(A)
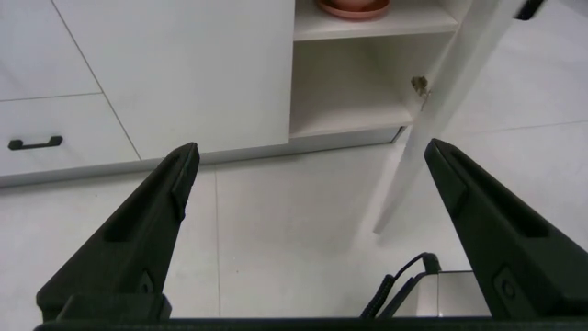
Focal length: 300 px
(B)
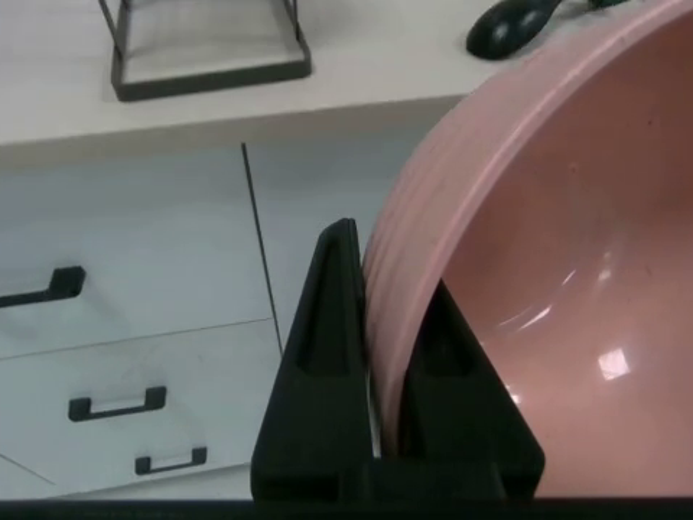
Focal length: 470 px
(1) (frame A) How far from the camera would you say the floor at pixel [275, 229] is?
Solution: Roughly 755 millimetres from the viewpoint.
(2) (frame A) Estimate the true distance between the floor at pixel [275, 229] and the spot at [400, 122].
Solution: That's roughly 457 millimetres.
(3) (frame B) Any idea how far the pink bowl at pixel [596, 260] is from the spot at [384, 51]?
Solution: About 179 millimetres.
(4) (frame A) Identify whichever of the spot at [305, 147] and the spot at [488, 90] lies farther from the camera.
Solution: Farther: the spot at [488, 90]
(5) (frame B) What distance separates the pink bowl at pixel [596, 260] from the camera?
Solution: Looks like 159 millimetres.
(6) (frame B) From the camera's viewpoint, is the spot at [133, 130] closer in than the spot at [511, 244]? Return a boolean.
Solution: False
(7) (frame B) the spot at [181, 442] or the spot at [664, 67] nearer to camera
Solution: The closer one is the spot at [664, 67].
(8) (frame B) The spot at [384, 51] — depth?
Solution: About 275 millimetres.
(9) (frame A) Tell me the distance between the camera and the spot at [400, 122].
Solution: Depth: 844 millimetres.
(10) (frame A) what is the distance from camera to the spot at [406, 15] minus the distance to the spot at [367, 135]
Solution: Around -251 millimetres, I think.
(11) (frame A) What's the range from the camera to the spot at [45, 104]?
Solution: Depth: 583 millimetres.
